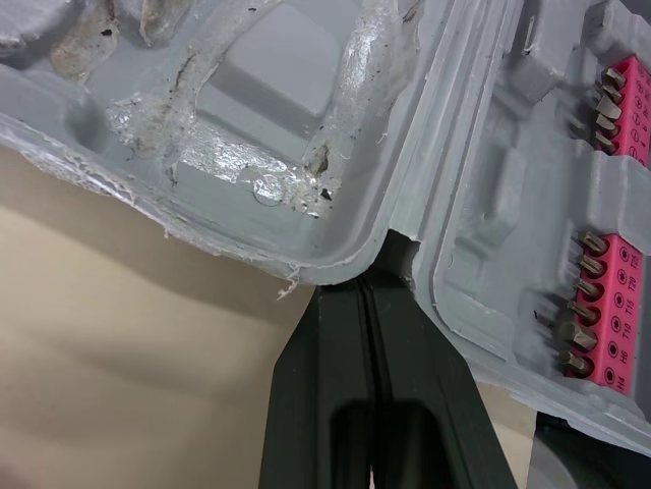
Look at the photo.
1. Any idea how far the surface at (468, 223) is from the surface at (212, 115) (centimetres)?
About 7.6 cm, straight-line.
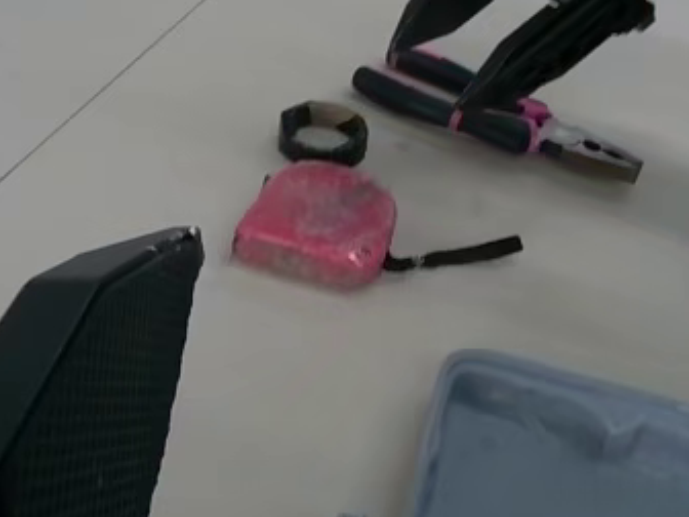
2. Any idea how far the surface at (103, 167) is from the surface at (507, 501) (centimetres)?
About 22.3 cm, straight-line.
